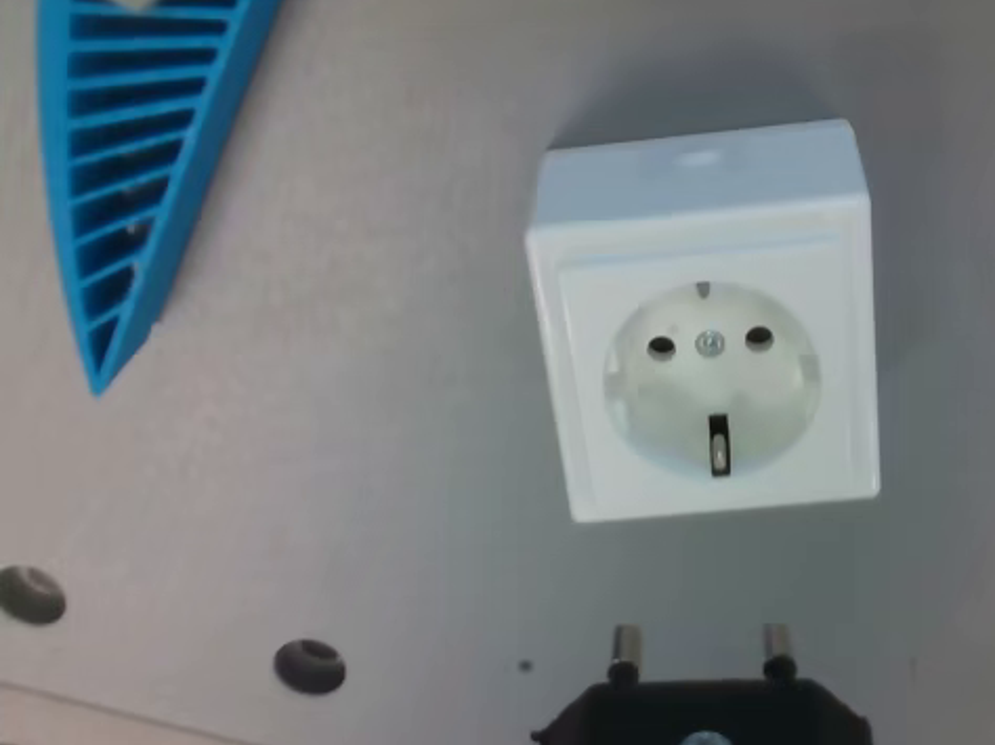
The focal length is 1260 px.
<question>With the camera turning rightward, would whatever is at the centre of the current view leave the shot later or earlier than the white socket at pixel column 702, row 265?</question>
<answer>earlier</answer>
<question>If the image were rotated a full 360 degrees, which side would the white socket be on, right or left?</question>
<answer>right</answer>
